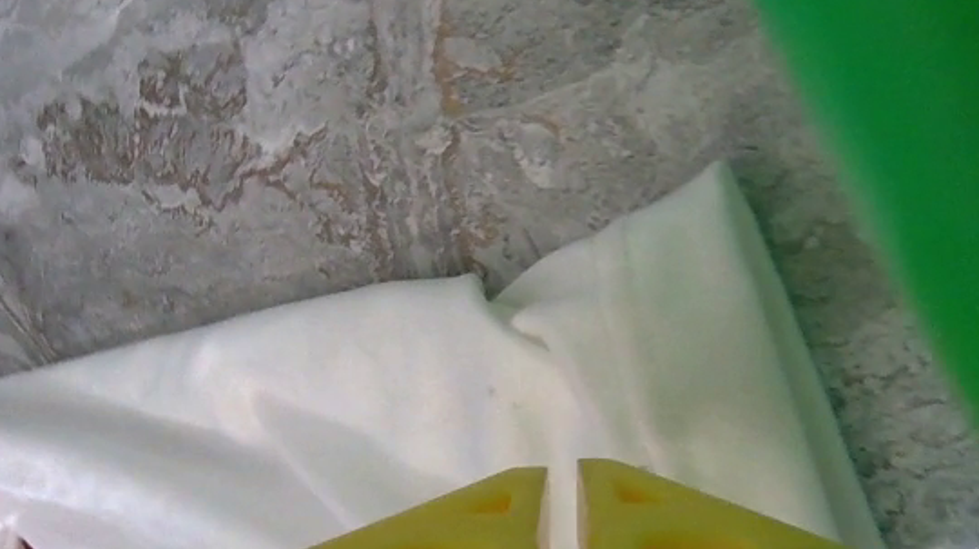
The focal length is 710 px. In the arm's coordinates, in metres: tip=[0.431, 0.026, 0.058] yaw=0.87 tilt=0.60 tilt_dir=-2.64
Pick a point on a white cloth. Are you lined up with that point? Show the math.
White cloth: pixel (162, 466)
Where the gripper would land, going straight down: (623, 439)
Error right in the picture: about -0.167 m
Error up in the picture: about -0.065 m
Picture right, in the arm's axes = (cos(yaw), sin(yaw)) = (cos(0.87), sin(0.87)) = (0.645, 0.764)
Picture up, in the arm's axes = (-sin(yaw), cos(yaw)) = (-0.764, 0.645)
Move = error right * picture right + error up * picture up = -0.167 * (0.645, 0.764) + (-0.065) * (-0.764, 0.645) = (-0.058, -0.170) m
Target = tip + move = (0.431, 0.026) + (-0.058, -0.170) = (0.373, -0.144) m
Length of the move = sqrt((-0.058)^2 + (-0.170)^2) = 0.180 m
Lined up (within 0.02 m)? 0.180 >= 0.02, so no
